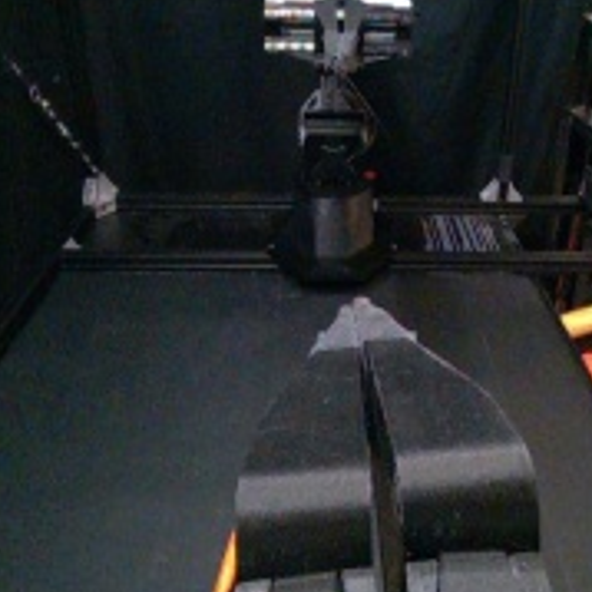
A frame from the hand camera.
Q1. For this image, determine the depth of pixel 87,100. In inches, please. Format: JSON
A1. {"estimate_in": 36.0}

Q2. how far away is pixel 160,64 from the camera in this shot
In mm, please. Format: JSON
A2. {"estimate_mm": 935}

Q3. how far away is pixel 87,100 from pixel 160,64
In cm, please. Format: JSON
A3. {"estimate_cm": 13.2}

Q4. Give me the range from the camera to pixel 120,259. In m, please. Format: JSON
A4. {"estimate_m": 0.815}

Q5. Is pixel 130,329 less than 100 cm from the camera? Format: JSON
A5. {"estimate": true}

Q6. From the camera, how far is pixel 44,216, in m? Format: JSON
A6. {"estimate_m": 0.826}

